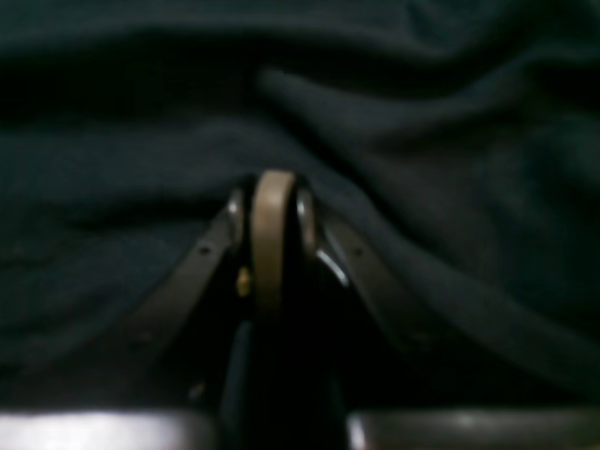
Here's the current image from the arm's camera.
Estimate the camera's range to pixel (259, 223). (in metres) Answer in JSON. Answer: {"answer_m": 0.095}
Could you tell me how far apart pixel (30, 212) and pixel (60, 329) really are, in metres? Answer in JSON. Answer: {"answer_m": 0.049}
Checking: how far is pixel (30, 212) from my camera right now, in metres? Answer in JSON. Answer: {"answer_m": 0.132}
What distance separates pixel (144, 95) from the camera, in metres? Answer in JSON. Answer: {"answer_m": 0.143}
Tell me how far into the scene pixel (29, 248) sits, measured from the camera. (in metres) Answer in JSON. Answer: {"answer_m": 0.131}
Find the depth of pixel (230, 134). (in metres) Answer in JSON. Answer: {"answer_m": 0.143}
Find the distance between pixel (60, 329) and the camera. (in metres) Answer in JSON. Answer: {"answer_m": 0.122}
